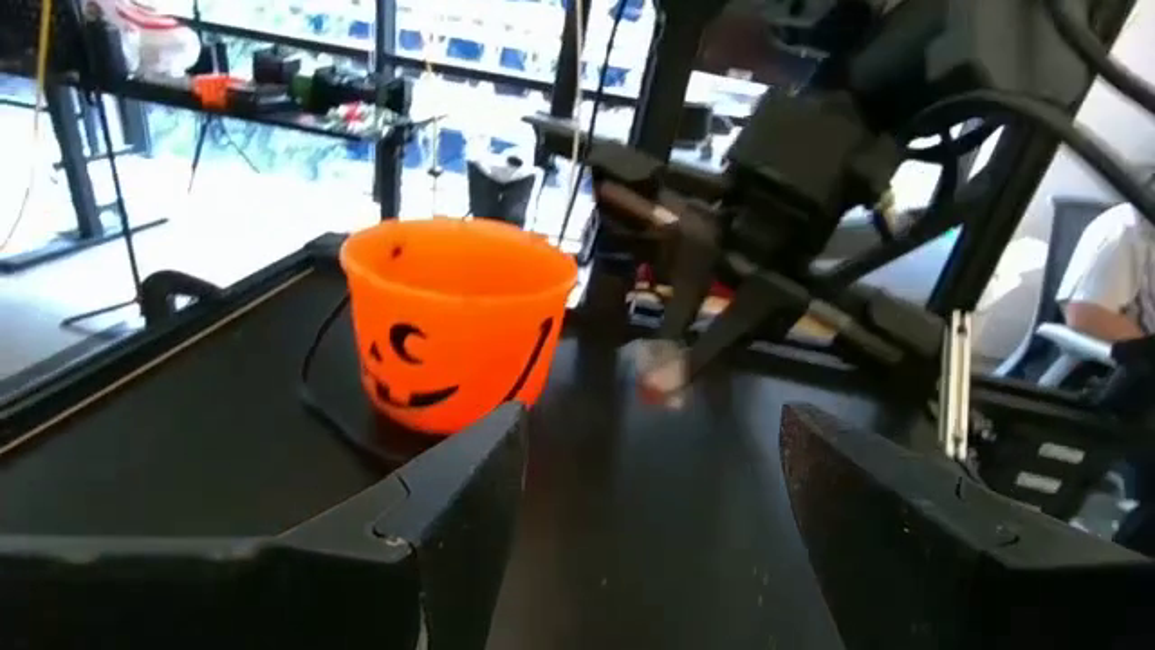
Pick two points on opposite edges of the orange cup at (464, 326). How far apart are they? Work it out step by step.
Real size ≈ 14.8 cm
Opposite edges: (354, 326), (560, 326)
Apparent size = 560 - 354 = 206 px
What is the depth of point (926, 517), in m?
0.063
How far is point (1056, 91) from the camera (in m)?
0.223
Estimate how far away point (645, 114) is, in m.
0.569
